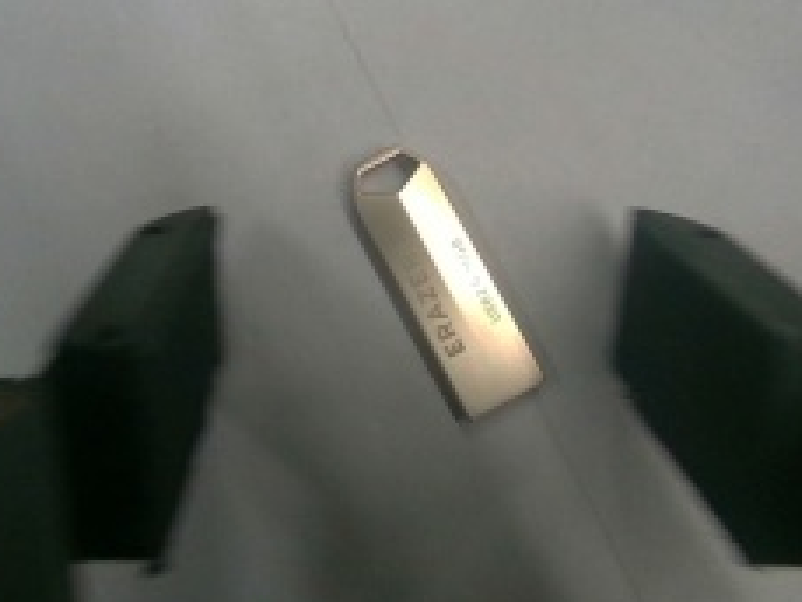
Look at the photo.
- object width the little metal stick @ column 446, row 288: 0.012 metres
- the little metal stick @ column 446, row 288 range from camera: 0.107 metres
- the little metal stick @ column 446, row 288 length: 0.039 metres
